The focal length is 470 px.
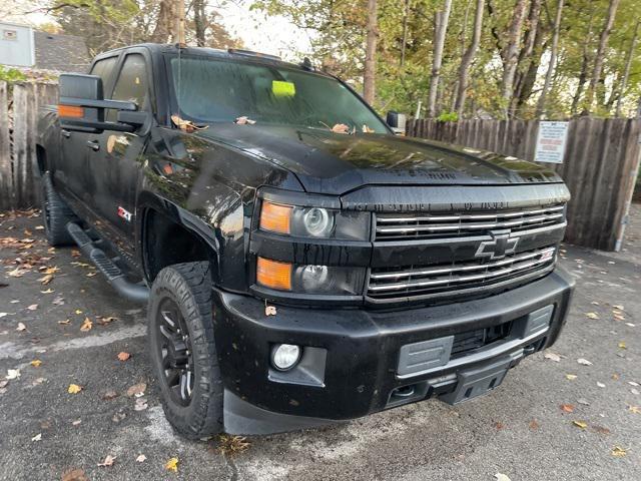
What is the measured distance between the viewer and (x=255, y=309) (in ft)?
5.99

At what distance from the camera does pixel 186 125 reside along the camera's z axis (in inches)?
106

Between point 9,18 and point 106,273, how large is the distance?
15.6 m

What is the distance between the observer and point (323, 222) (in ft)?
5.90

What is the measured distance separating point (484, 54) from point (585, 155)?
27.2ft

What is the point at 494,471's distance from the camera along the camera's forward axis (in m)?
2.33

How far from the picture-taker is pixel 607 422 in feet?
9.27

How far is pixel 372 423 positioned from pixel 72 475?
1.49m

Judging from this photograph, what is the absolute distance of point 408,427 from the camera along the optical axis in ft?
8.68

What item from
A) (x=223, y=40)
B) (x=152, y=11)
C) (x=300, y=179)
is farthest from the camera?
(x=223, y=40)

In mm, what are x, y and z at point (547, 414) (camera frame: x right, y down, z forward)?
(1366, 1047, 2857)

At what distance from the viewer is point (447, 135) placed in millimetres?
9133

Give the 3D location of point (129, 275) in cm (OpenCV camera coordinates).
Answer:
(-144, 26, 357)

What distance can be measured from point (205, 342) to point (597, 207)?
6.68 m

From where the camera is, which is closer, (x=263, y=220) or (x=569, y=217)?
(x=263, y=220)

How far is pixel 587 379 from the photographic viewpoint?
3320 mm

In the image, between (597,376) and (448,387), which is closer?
(448,387)

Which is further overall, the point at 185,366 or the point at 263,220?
the point at 185,366

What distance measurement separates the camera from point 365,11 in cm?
1198

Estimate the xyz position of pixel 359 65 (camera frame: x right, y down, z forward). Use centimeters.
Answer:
(109, -492, 1336)

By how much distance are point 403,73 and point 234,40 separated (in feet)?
19.3

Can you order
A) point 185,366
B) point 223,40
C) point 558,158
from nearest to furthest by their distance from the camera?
point 185,366
point 558,158
point 223,40

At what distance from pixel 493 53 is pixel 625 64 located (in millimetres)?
7074
